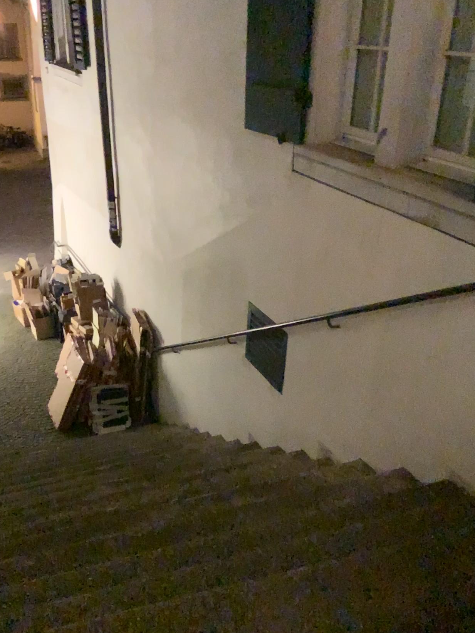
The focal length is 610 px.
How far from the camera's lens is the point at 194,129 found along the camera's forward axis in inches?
189

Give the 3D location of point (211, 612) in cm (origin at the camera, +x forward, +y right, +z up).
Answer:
(162, -7, -79)

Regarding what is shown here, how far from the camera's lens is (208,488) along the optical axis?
3316 millimetres

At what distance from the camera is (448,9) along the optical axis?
2629 mm

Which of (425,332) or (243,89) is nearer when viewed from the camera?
(425,332)

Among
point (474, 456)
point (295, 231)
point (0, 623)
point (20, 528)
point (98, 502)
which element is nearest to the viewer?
point (0, 623)

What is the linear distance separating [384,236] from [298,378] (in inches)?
51.5

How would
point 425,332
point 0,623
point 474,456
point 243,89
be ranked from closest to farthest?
point 0,623 → point 474,456 → point 425,332 → point 243,89

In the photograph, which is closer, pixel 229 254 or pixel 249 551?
pixel 249 551

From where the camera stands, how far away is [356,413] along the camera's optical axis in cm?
340

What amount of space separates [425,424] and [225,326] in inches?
88.6

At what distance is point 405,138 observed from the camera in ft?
9.43

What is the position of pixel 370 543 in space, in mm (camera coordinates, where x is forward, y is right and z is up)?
(2075, 451, -769)

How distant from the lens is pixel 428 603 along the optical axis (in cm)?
167

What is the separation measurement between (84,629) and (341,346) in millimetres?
2211

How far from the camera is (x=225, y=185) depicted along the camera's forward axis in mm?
4570

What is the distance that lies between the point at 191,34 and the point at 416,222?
104 inches

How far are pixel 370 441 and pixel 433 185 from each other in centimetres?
141

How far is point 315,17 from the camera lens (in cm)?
323

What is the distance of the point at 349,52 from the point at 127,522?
8.61 feet

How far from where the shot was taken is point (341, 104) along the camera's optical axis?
11.1 feet

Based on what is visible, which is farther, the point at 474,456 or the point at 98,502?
the point at 98,502

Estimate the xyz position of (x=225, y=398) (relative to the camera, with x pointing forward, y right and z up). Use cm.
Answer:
(496, -9, -67)
